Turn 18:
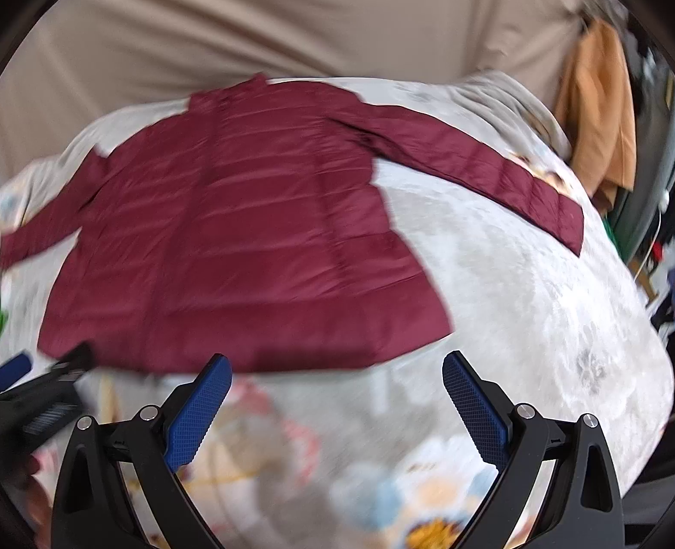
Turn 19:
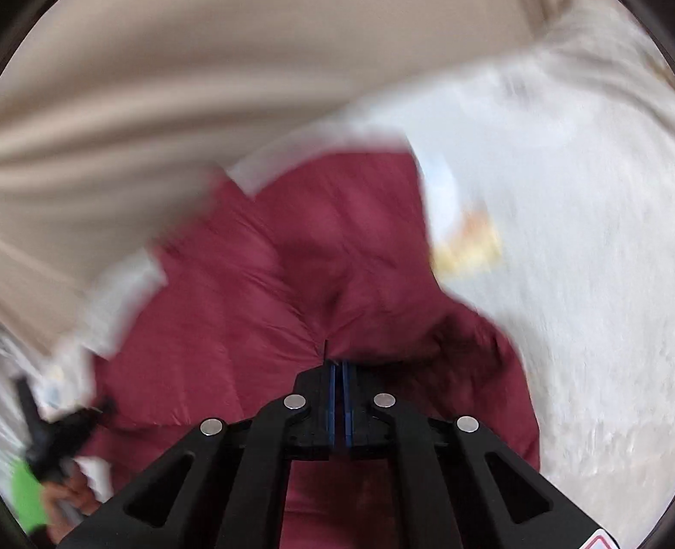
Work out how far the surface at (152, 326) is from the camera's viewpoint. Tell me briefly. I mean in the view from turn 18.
Looks like 8.0 inches.
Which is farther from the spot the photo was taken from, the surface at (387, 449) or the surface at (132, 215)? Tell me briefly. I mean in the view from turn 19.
Probably the surface at (132, 215).
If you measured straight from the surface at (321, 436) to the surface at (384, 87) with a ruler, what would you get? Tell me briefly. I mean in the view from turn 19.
That's roughly 15.9 inches.
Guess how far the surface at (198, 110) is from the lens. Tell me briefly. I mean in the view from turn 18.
I'd estimate 17.1 inches.
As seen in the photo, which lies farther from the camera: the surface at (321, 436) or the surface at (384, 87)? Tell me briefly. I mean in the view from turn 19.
The surface at (384, 87), I'd say.
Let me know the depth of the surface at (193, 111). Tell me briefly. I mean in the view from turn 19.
I'd estimate 11.1 inches.
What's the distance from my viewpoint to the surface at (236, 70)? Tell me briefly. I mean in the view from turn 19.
Depth: 10.2 inches.
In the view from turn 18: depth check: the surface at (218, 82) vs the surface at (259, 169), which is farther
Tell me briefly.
The more distant is the surface at (218, 82).
